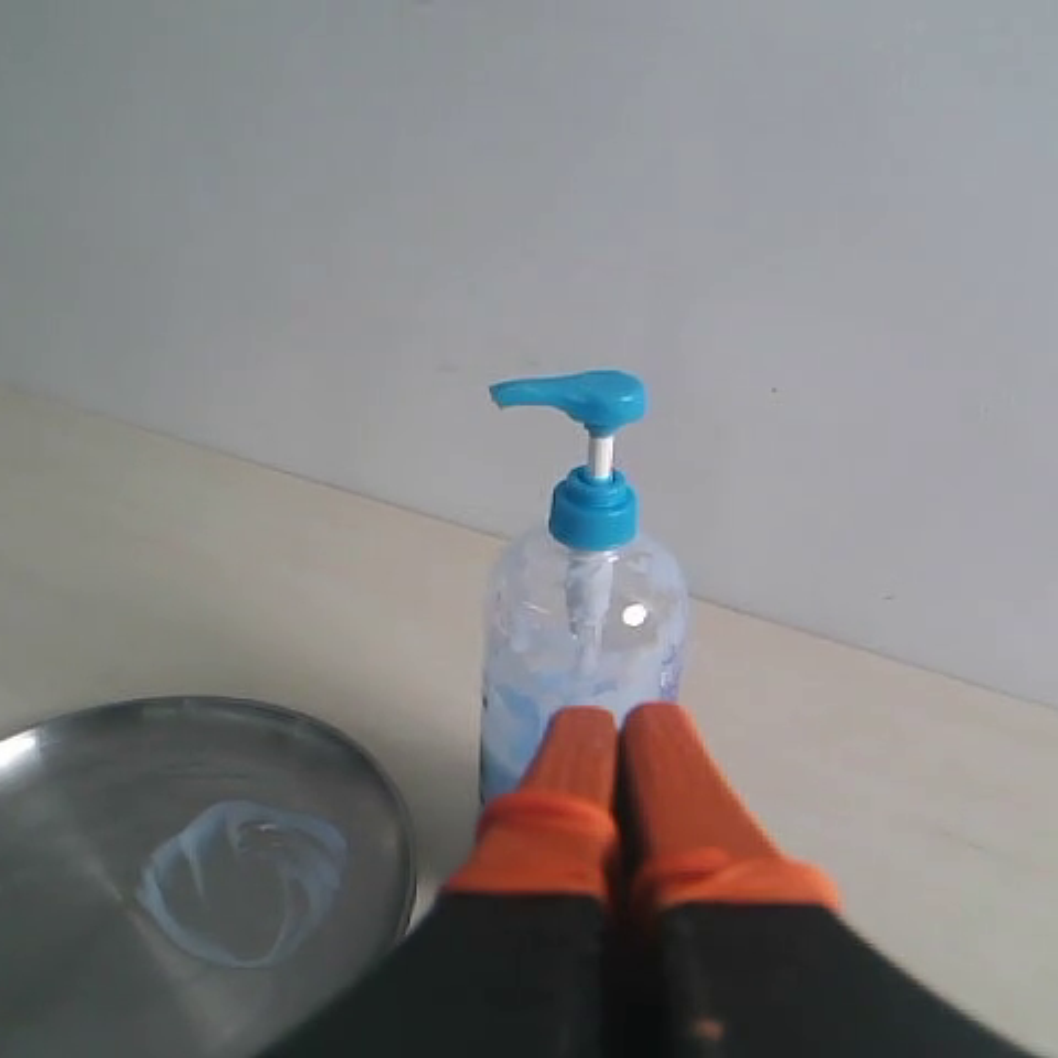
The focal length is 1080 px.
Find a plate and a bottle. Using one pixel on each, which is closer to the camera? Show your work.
Plate: pixel (36, 884), depth ≈ 51.9 cm
Bottle: pixel (583, 640), depth ≈ 43.3 cm
Depths: 43.3 < 51.9
Answer: bottle
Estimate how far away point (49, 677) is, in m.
0.654
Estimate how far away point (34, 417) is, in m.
0.963
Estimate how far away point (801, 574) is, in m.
0.725
